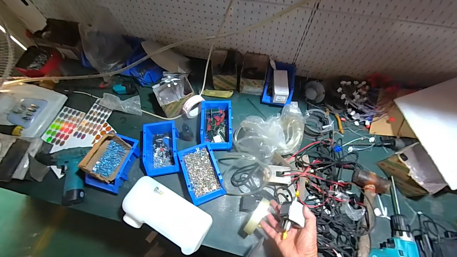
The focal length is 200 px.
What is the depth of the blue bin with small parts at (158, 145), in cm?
72.1
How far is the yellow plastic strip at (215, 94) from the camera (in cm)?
85.3
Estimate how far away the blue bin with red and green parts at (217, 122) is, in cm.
75.1
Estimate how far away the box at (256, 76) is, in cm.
85.1
